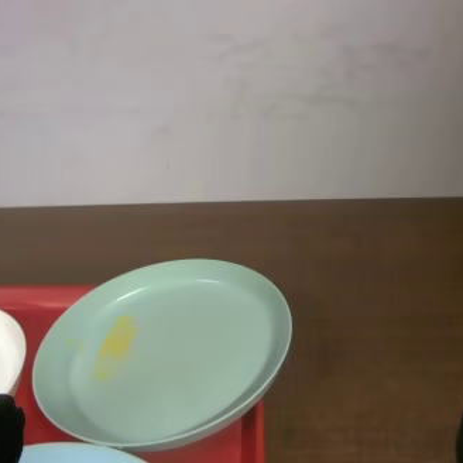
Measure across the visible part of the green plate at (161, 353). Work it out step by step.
Physical size ≈ 18.4 cm
Edge pixels: (37, 397), (290, 313)
Apparent size = √((290 − 37)² + (397 − 313)²) = 267 px
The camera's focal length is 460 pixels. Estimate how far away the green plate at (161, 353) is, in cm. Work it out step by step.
Depth = focal length × physical size ÷ apparent size = 460 × 18.4 ÷ 267 = 31.7 cm
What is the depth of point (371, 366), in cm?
34.7
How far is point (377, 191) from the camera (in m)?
0.633
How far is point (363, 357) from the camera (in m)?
0.355
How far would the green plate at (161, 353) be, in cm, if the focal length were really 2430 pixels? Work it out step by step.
Depth = focal length × physical size ÷ apparent size = 2430 × 18.4 ÷ 267 = 167.5 cm
